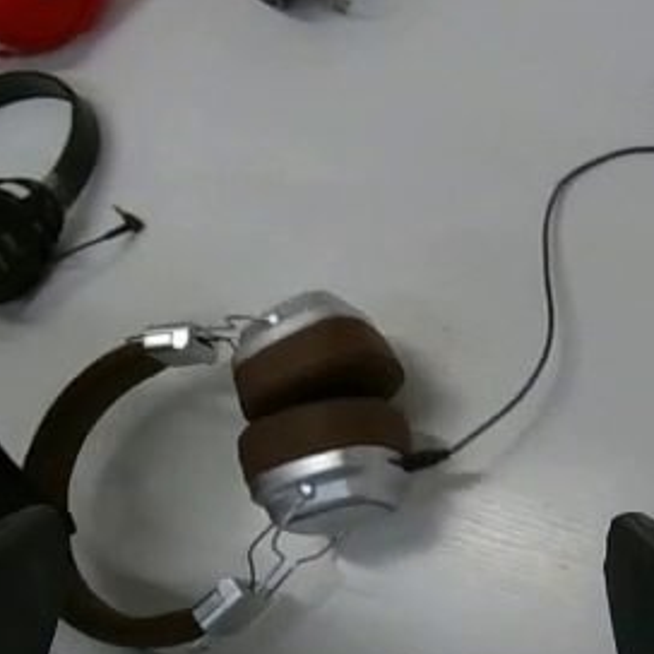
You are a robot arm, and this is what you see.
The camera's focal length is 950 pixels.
If an object sitting exactly at the photo's centre swapped places with the brown headband, which way would that object move, right or left? left
If you edit the photo so the earcup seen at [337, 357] and the brown headband trade places, would the earcup then be on the left or right of the brown headband? left
